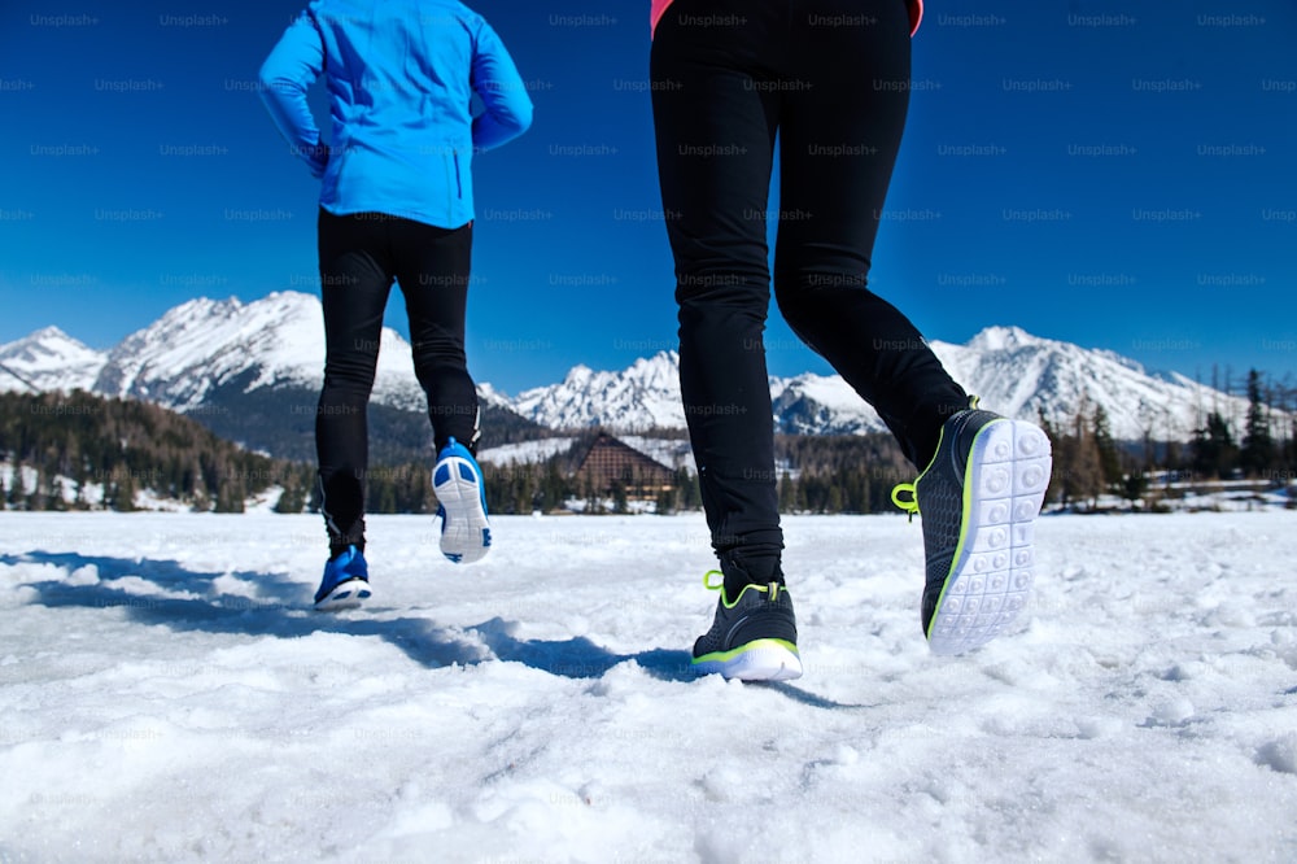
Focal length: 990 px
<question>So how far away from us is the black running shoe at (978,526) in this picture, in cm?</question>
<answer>I'd estimate 120.2cm.</answer>
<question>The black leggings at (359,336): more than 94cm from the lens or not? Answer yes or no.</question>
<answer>Yes.</answer>
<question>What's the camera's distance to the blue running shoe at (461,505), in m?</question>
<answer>Approximately 1.928m.</answer>
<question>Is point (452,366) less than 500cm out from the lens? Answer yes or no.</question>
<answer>Yes.</answer>
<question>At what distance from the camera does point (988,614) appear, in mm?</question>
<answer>It's 1221mm away.</answer>
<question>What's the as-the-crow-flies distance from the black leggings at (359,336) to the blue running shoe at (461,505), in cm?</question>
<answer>52.4cm</answer>
